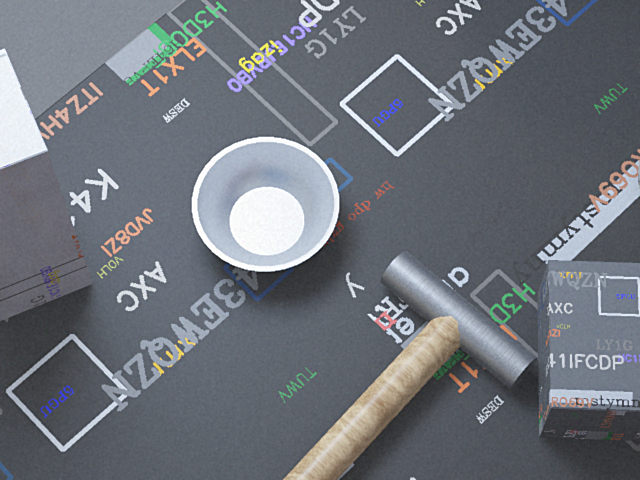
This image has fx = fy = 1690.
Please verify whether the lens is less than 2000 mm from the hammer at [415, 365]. yes
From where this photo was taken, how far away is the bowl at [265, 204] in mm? 1136 mm
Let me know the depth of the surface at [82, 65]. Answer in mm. 2094 mm
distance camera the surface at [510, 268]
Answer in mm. 1121 mm
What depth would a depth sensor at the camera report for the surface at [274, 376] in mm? 1092 mm
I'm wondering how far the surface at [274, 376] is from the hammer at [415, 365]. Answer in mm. 93 mm
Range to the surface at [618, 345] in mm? 1034 mm
